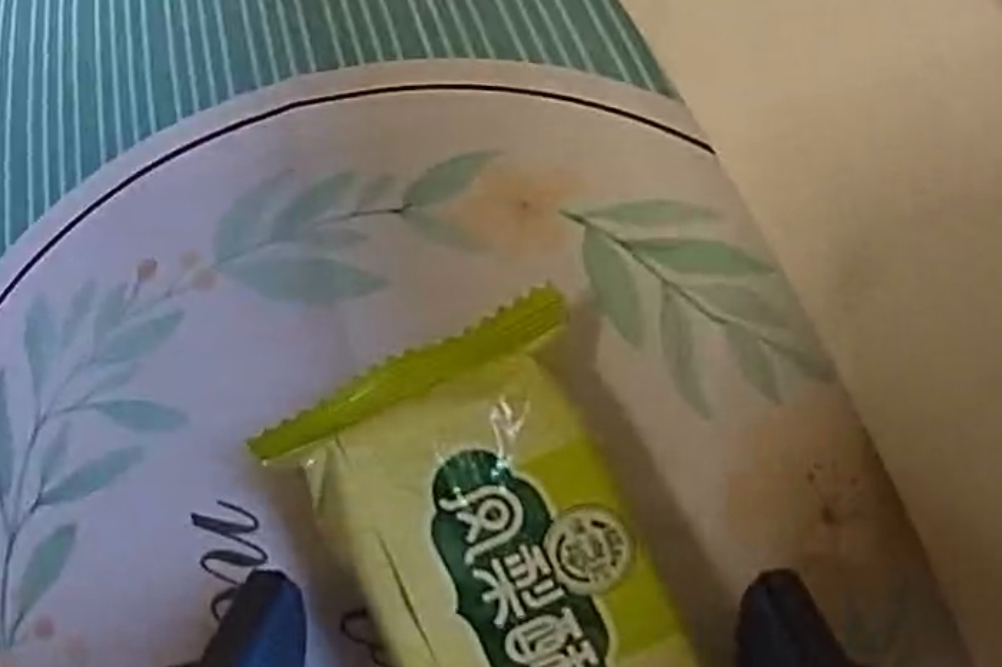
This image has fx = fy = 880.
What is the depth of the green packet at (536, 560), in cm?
12.2
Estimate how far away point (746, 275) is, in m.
0.150
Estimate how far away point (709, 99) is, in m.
0.147
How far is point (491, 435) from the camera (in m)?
0.125
